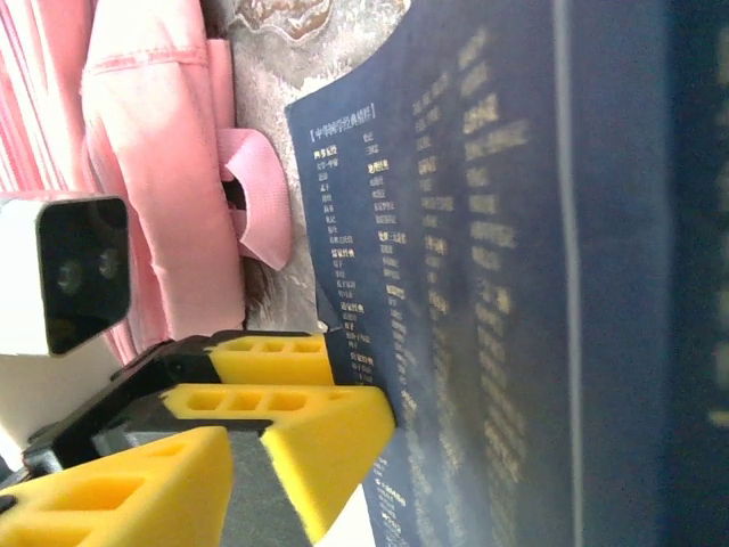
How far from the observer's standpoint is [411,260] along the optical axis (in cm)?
10.9

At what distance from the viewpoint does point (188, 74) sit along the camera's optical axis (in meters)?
0.197

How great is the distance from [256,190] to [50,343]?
0.306 ft

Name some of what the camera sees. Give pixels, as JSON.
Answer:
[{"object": "cover", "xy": [490, 285]}]

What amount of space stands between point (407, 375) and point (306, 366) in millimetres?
46

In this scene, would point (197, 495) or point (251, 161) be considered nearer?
point (197, 495)

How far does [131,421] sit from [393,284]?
0.078 metres

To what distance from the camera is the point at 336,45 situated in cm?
14.6

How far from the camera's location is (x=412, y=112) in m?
0.099

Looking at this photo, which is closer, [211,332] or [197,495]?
[197,495]

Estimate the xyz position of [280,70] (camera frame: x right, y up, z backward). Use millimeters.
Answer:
(-35, 83, -179)

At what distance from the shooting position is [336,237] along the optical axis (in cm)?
13.6

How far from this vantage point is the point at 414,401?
12.0 cm

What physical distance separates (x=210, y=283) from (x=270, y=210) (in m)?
0.059

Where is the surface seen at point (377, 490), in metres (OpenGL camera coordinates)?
(0.004, -0.075, -0.154)

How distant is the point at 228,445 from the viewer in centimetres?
8.6

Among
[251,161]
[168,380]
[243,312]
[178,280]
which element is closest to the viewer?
[168,380]

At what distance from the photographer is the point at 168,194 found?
0.200 metres
